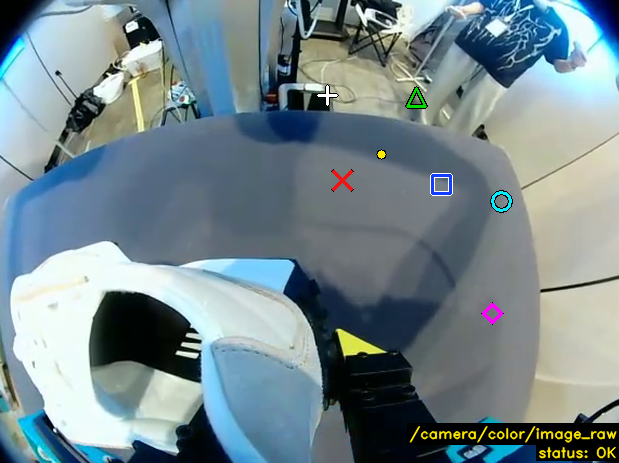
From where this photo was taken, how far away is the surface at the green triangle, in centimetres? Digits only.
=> 153.5
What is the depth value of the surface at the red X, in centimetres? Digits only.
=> 33.3
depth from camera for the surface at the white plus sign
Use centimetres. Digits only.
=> 91.4
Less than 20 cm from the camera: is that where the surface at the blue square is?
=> no
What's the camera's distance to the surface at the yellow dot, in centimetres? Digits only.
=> 35.7
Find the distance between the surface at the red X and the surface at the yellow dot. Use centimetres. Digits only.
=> 9.3
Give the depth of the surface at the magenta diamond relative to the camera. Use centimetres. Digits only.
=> 31.2
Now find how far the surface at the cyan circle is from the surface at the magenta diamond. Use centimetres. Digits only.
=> 25.1
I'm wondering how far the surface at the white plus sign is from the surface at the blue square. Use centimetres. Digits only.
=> 79.0
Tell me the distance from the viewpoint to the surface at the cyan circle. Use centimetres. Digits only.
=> 38.3
